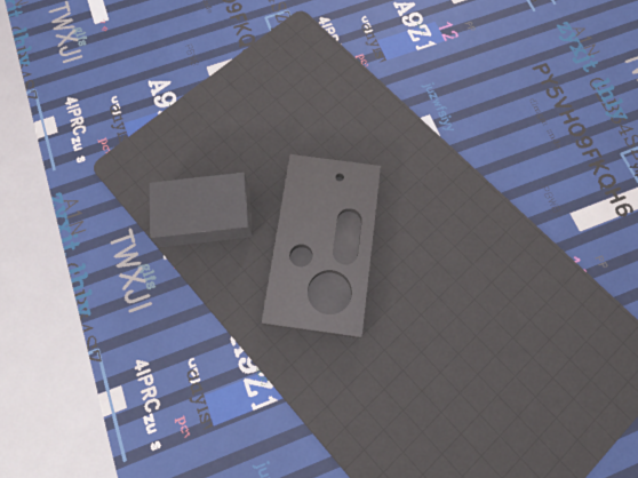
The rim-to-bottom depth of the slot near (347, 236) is 11 millimetres.
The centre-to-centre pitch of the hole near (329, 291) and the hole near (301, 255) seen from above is 45 millimetres.
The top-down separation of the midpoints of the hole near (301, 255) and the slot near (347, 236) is 49 millimetres.
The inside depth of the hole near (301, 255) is 14 millimetres.
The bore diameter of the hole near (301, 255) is 23 millimetres.
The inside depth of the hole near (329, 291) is 14 millimetres.
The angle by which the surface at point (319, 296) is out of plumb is 90 deg.
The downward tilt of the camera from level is 75 deg.
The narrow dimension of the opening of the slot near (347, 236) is 25 millimetres.
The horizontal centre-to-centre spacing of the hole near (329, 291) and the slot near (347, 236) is 58 millimetres.
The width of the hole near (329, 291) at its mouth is 42 millimetres.
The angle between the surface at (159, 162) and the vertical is 90 deg.
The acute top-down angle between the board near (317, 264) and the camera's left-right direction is 82 deg.
